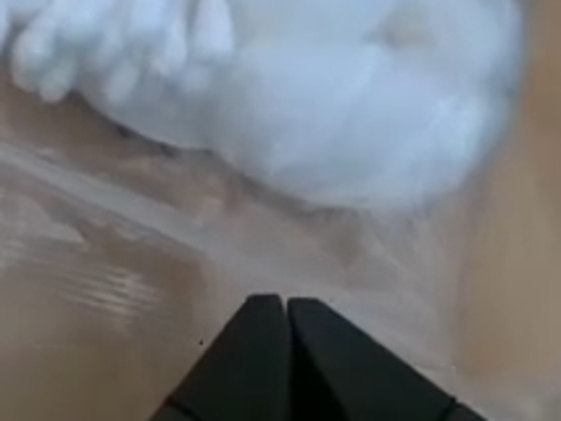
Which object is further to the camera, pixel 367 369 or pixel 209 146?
pixel 209 146

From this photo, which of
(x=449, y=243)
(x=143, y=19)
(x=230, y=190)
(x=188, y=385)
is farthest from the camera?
(x=449, y=243)

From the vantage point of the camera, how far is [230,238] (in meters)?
0.129

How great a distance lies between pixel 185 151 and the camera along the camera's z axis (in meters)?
0.122

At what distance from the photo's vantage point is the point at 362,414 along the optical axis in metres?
0.074

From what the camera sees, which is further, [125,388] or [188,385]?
[125,388]

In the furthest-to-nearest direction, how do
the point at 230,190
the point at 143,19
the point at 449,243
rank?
1. the point at 449,243
2. the point at 230,190
3. the point at 143,19

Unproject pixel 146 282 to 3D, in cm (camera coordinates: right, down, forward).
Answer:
(-1.9, 1.0, 12.1)

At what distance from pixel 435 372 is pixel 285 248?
0.135ft

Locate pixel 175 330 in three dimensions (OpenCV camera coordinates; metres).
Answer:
(-0.015, 0.017, 0.123)

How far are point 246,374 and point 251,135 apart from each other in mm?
47

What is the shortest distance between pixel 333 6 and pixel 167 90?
0.091 ft

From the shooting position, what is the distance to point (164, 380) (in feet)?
0.397

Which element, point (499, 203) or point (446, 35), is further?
point (499, 203)

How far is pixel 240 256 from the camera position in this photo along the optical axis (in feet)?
0.427

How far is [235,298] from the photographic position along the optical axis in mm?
129

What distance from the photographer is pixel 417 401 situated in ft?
0.251

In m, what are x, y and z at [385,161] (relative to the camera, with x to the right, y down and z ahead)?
(0.016, -0.008, 0.133)

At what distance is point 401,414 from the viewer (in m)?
0.074

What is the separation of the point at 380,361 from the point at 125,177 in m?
0.050

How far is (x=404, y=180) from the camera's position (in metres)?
0.136

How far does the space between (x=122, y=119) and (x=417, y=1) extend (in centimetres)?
5.1
